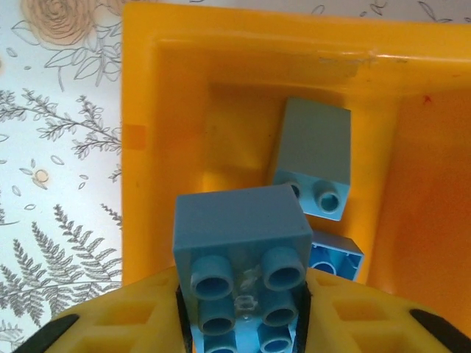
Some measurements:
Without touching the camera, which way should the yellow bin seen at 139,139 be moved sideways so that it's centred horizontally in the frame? right
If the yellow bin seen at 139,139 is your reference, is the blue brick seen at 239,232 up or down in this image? down
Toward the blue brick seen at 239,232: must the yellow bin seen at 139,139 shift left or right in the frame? right
